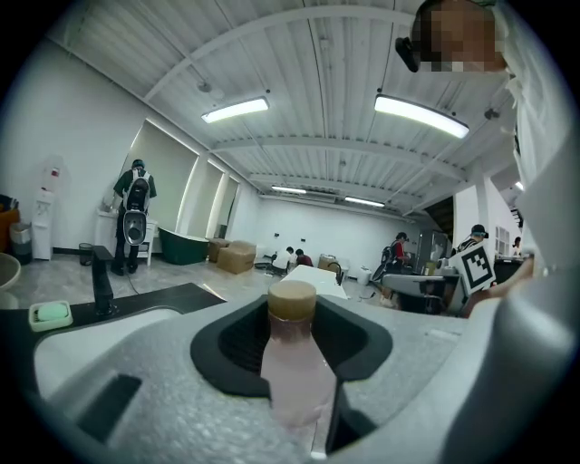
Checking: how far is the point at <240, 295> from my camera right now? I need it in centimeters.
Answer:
199.4 centimeters
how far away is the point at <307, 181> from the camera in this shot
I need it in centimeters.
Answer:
401.0 centimeters
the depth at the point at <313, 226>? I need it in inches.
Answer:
198.1 inches
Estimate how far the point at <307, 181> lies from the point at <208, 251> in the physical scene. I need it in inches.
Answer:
134.1 inches
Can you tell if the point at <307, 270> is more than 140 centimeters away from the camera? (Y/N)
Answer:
Y
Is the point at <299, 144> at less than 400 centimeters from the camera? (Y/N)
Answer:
Y
